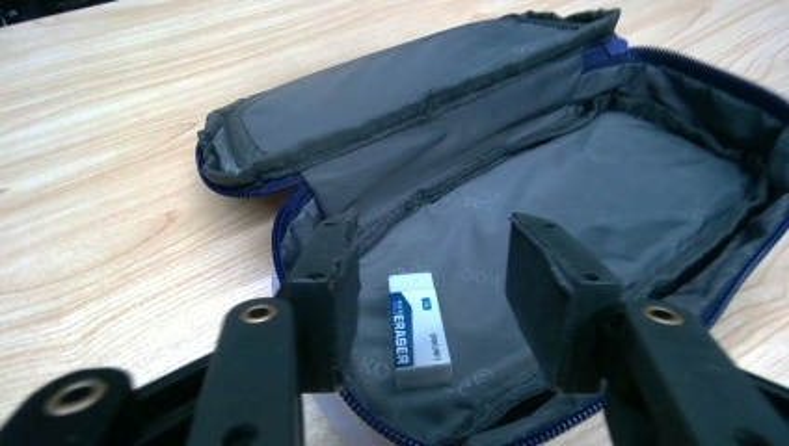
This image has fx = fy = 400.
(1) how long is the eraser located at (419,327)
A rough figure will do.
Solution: 40 millimetres end to end.
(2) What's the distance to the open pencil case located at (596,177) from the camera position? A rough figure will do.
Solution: Around 195 millimetres.
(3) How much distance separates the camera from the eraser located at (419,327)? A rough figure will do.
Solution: 141 millimetres.
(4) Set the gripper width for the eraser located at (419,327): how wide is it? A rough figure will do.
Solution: My estimate is 18 millimetres.
